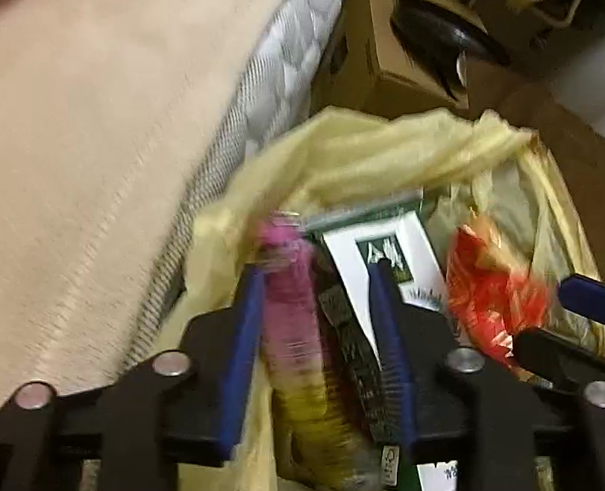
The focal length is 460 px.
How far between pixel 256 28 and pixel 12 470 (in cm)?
24.9

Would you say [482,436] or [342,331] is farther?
[342,331]

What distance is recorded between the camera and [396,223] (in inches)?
8.79

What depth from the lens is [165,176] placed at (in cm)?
16.6

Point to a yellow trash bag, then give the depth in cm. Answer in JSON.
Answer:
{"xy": [384, 147], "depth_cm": 22.1}

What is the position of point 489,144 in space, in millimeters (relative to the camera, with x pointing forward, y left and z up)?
(233, -103, 53)

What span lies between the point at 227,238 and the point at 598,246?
0.814ft

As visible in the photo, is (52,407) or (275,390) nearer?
(52,407)

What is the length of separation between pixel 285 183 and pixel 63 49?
0.123 metres

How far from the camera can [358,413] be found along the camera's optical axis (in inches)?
6.50

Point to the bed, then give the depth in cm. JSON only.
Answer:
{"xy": [33, 109], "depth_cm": 15.6}

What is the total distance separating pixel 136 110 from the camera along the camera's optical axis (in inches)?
6.92

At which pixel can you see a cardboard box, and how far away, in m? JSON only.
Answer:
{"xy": [392, 41], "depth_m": 0.707}

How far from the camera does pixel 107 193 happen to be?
0.498 feet

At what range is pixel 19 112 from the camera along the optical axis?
0.502 ft

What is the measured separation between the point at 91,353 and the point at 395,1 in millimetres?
827

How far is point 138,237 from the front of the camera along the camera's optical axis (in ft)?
0.488

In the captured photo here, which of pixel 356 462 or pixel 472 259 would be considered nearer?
pixel 356 462

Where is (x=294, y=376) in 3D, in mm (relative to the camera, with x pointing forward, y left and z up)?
(156, 3, -46)

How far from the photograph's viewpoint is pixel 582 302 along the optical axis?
180 millimetres
